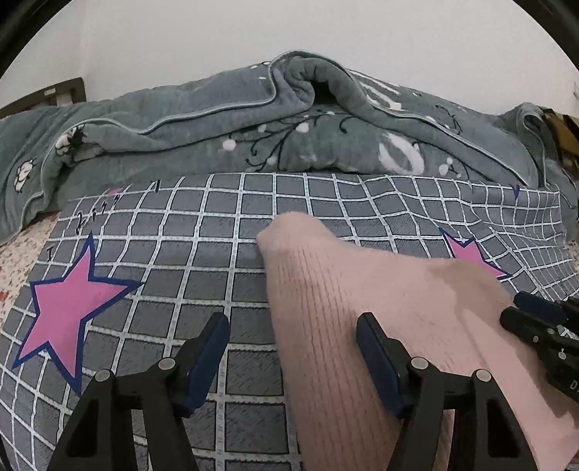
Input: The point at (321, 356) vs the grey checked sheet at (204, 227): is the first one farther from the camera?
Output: No.
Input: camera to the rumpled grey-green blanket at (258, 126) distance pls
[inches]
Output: About 13.1 in.
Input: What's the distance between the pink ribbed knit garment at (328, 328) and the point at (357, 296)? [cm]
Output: About 3.2 cm.
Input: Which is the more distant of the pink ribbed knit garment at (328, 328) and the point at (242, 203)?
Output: The point at (242, 203).
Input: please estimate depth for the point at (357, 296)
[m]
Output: About 0.136 m.
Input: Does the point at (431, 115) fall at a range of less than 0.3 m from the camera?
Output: No.
